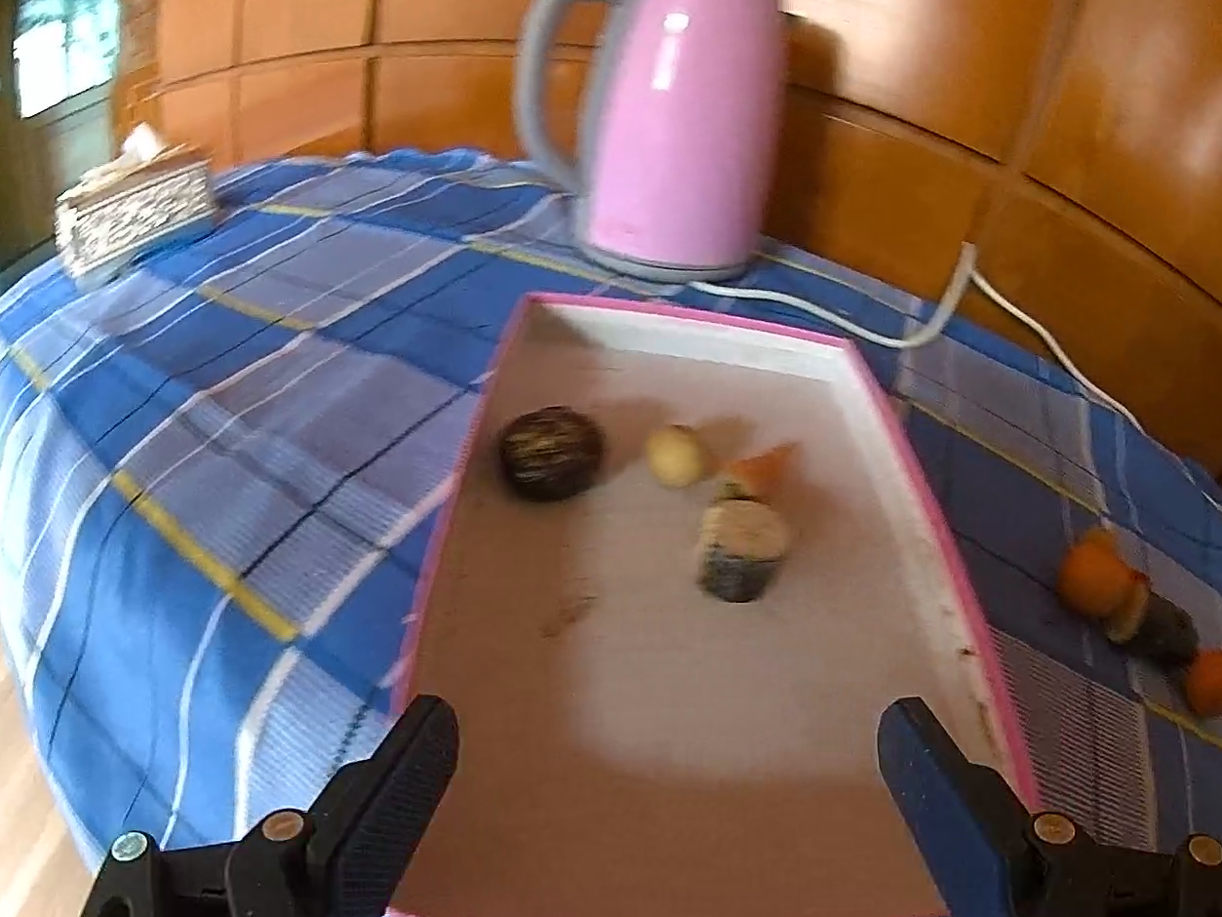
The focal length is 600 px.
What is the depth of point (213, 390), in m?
0.25
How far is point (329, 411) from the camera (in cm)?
25.4
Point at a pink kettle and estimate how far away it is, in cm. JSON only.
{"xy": [671, 139], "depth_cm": 32.9}
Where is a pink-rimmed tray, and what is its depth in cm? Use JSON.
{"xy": [916, 479], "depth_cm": 24.5}
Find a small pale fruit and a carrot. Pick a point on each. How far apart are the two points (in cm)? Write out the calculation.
Small pale fruit: at (673, 456), depth ≈ 23.9 cm
Carrot: at (758, 468), depth ≈ 24.3 cm
Difference in the image plane ≈ 3.5 cm
Depth difference = 24.3 − 23.9 = 0.4 cm
Distance = √(difference in the image plane² + depth difference²) = √(3.5² + 0.4²) = 3.5 cm
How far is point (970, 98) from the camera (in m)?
0.37
